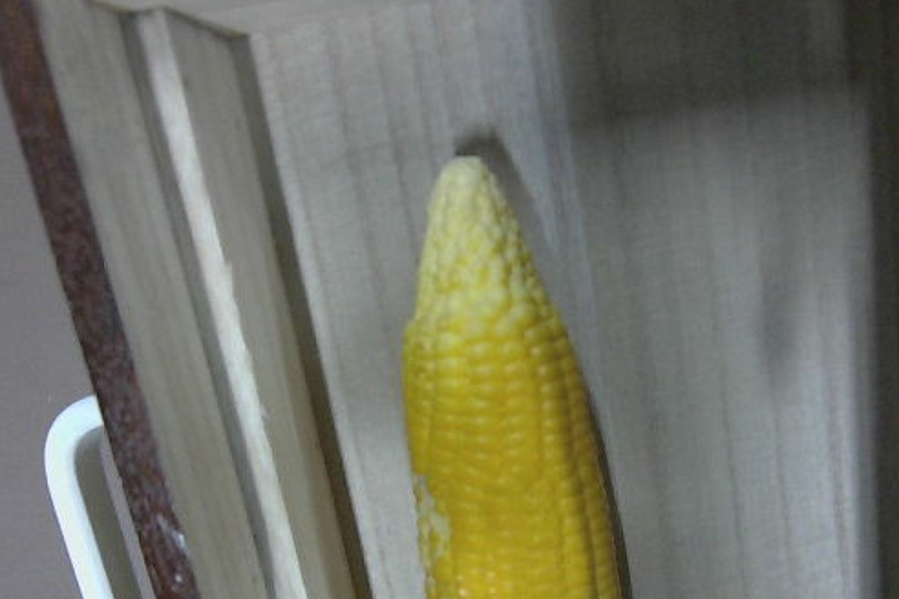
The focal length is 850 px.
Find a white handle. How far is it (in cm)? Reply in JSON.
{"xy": [95, 574], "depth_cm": 19.8}
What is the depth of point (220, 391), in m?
0.179
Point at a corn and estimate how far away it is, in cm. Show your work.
Position in the image: (523, 556)
Opposite edges: (415, 510), (609, 484)
Apparent size = sqrt((609 - 415)^2 + (510 - 484)^2) = 196 px
True size: about 4.6 cm
Depth = focal length * true size / apparent size = 850 * 4.6 / 196 = 19.9 cm
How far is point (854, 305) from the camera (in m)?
0.217
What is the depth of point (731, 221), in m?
0.213
